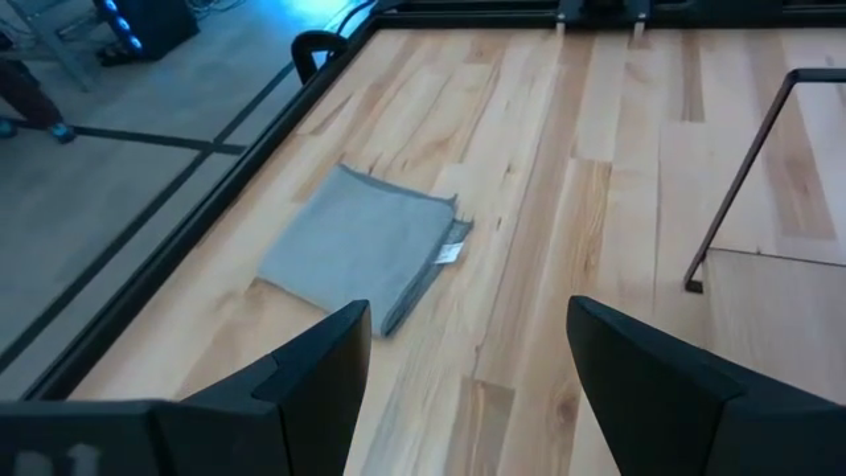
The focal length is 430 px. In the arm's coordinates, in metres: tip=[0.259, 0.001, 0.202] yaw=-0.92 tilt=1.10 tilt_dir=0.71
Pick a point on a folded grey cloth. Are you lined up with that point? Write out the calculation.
Folded grey cloth: pixel (364, 245)
Spot straight below the gripper: below the image
Gap right in the image ≈ -0.093 m
Gap up in the image ≈ 0.214 m
Image right, in the arm's axes = (cos(yaw), sin(yaw)) = (cos(-0.92), sin(-0.92)) = (0.606, -0.796)
Image up, in the arm's axes = (-sin(yaw), cos(yaw)) = (0.796, 0.606)
Move = gap right × image right + gap up × image up = -0.093 × (0.606, -0.796) + 0.214 × (0.796, 0.606) = (0.114, 0.204) m
Goal = tip + move = (0.259, 0.001) + (0.114, 0.204) = (0.373, 0.205) m
Distance to move = √(0.114² + 0.204²) = 0.234 m
Lined up (within 0.02 m)? 0.234 ≥ 0.02, so no
